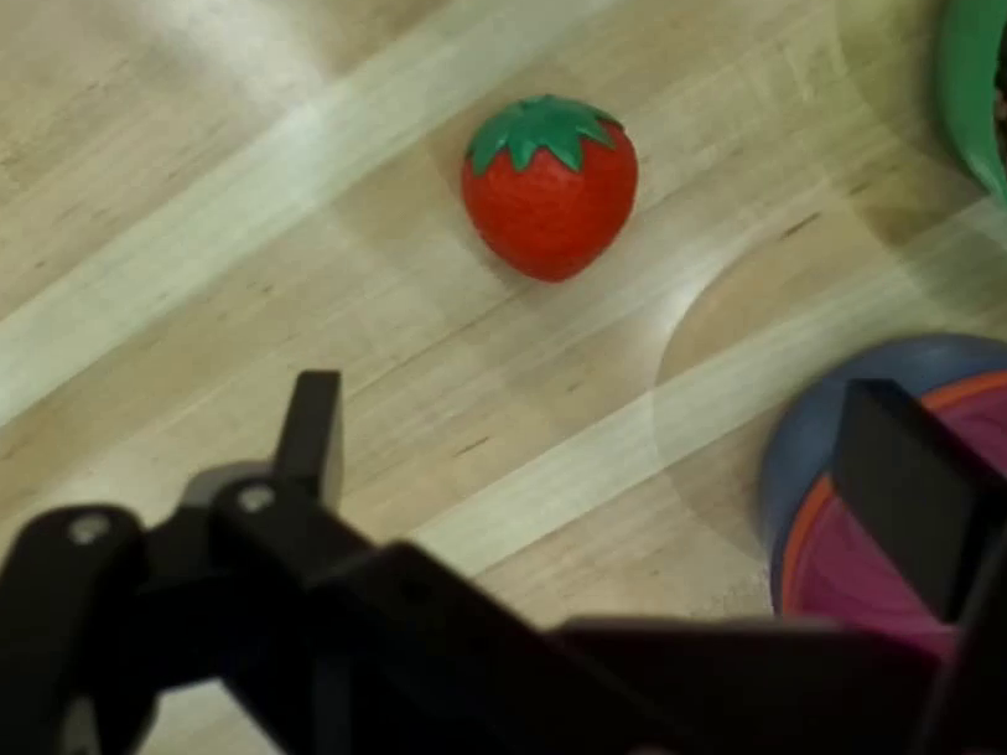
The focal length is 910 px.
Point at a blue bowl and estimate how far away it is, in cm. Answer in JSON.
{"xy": [811, 433], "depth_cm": 26.9}
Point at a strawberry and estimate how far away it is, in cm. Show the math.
Position in the image: (550, 191)
Opposite edges: (486, 245), (612, 118)
Span in pixels = sqrt((612 - 486)^2 + (245 - 118)^2) = 179 px
Real span ≈ 4.4 cm
Distance = focal length * real span / span in pixels = 910 * 4.4 / 179 = 22.4 cm
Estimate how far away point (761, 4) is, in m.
0.245
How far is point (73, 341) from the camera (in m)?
0.278
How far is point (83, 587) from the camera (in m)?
0.094
